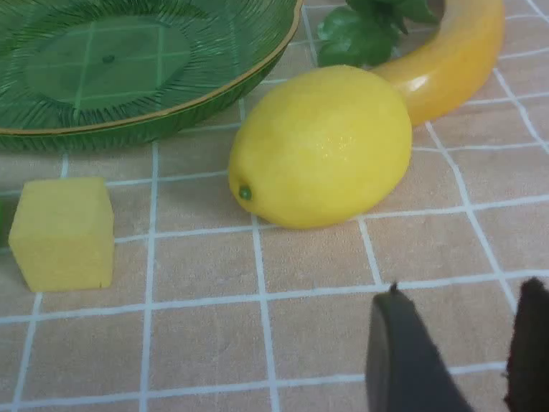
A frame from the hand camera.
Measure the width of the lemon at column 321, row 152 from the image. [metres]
0.081 m.
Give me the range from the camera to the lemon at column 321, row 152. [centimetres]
25.2 cm.
